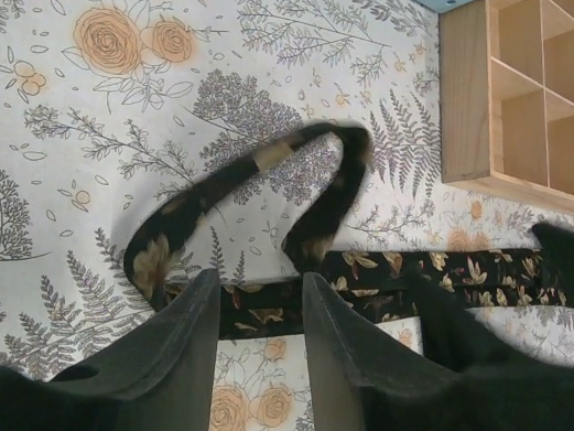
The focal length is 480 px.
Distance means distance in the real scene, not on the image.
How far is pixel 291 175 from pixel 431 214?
0.556 feet

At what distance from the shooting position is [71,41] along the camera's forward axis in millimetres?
256

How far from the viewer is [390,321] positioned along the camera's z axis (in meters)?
0.392

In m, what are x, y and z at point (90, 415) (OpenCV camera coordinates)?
(-0.019, 0.019, 0.044)

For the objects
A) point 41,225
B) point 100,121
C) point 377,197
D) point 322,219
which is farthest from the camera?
point 377,197

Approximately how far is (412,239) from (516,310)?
19.5 centimetres

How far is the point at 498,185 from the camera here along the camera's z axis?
18.23 inches

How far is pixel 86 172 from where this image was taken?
256 mm

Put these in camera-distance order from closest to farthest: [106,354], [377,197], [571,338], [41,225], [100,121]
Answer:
[106,354] < [41,225] < [100,121] < [377,197] < [571,338]

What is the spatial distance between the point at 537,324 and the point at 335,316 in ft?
1.802

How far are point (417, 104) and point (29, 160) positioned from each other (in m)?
0.339

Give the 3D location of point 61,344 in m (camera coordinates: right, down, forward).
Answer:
(-0.117, 0.067, 0.240)

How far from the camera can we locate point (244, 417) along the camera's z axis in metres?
0.305

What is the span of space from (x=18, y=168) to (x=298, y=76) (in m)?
0.206

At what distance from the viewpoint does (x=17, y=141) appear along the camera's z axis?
23.5cm

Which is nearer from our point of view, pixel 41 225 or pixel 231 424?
pixel 41 225

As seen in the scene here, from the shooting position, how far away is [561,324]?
1.966ft

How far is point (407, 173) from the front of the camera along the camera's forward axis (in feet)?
1.415

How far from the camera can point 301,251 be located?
1.107ft

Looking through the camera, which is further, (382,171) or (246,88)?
(382,171)

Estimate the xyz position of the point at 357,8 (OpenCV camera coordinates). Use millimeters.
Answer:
(60, -177, 407)

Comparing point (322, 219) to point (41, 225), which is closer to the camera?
point (41, 225)

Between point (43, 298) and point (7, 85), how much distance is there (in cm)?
11.0
